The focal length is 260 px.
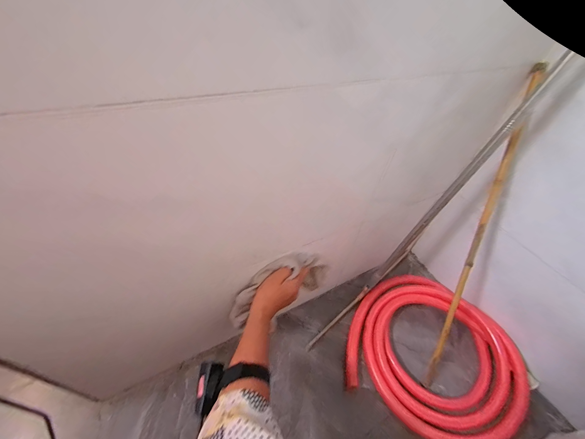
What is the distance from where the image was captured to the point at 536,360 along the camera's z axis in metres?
0.636

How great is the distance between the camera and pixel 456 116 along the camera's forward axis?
1.593ft

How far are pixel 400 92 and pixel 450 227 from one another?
0.516m

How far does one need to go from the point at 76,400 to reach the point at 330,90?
0.761 metres

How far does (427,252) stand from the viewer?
0.799 meters

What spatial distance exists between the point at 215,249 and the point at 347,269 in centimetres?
43.5

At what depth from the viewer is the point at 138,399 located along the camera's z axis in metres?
0.547

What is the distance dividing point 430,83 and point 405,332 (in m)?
0.620

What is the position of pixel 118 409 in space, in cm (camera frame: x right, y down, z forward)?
(-36.1, 39.4, 53.3)

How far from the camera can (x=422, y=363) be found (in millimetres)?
639

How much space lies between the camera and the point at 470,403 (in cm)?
61.2

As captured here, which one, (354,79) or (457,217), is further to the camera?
(457,217)

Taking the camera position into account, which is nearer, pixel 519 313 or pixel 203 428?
pixel 203 428

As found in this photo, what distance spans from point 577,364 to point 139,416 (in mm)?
930

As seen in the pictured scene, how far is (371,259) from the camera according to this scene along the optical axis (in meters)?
0.738

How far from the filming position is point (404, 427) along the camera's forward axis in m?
0.568

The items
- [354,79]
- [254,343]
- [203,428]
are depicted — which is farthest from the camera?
[254,343]

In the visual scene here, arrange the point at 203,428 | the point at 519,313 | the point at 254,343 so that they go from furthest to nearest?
the point at 519,313 → the point at 254,343 → the point at 203,428

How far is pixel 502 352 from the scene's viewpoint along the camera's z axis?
652 millimetres

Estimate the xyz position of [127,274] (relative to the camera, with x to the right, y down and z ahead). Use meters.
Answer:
(-0.228, 0.076, 0.355)

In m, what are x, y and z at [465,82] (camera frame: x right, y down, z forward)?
(0.282, -0.223, 0.417)

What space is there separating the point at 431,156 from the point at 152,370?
762 mm

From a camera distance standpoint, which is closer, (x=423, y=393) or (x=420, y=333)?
(x=423, y=393)
